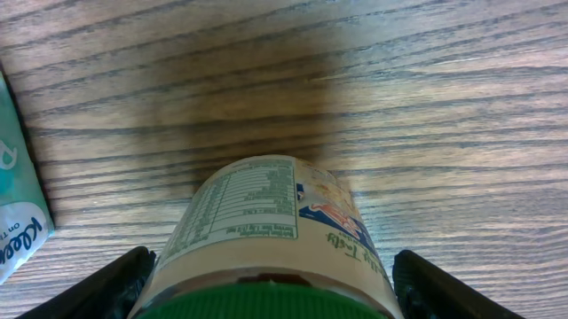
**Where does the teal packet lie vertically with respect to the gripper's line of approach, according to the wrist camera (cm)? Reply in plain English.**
In the end effector frame, the vertical misalignment between the approach axis and the teal packet is 0.8 centimetres up.

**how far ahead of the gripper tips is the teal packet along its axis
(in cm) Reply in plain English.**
To be level with the teal packet, the gripper must still advance 0.9 centimetres.

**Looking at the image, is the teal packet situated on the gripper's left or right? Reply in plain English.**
In the photo, the teal packet is found to the left of the gripper.

